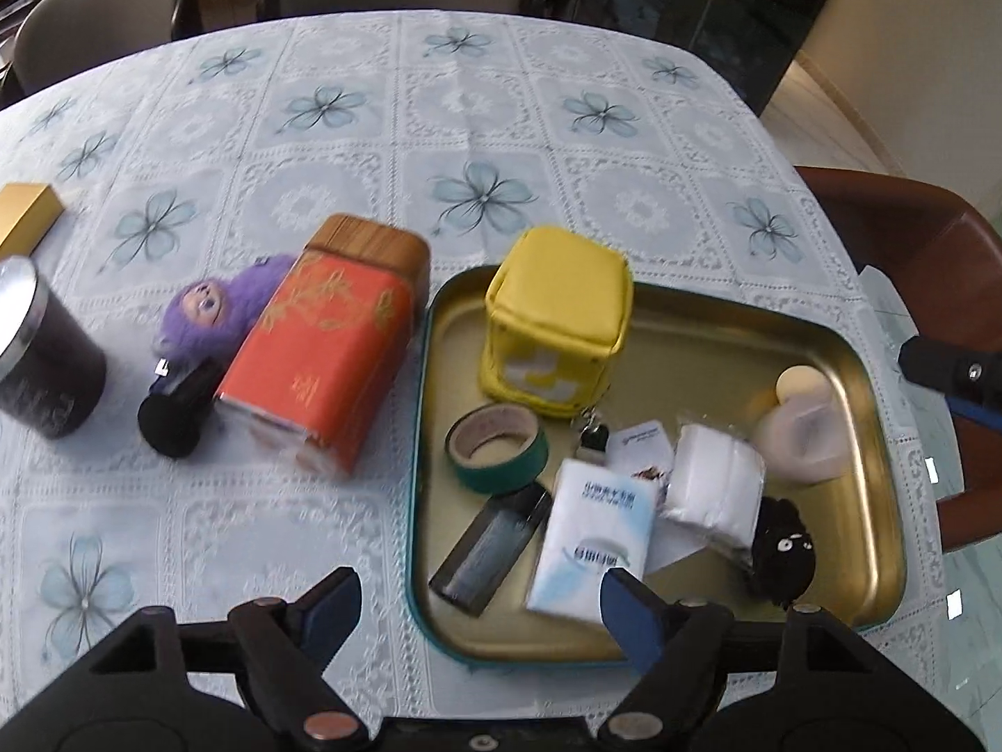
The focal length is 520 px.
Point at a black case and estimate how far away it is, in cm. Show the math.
Location: (491, 547)
Edge pixels: (450, 604), (538, 482)
Span in the image = sqrt((538 - 450)^2 + (604 - 482)^2) = 150 px
Real span ≈ 7.0 cm
Depth = focal length * real span / span in the image = 520 * 7.0 / 150 = 24.3 cm
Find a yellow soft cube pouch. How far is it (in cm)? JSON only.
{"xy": [561, 328], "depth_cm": 22.1}
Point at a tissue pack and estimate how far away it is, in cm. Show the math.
Location: (596, 544)
Edge pixels: (576, 619), (613, 471)
Span in the image = sqrt((613 - 576)^2 + (619 - 471)^2) = 153 px
Real span ≈ 7.3 cm
Depth = focal length * real span / span in the image = 520 * 7.3 / 153 = 24.8 cm
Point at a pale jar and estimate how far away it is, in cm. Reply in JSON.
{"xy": [801, 440], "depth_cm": 26.0}
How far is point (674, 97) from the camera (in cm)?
43.7
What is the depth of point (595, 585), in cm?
23.0
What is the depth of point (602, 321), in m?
0.221
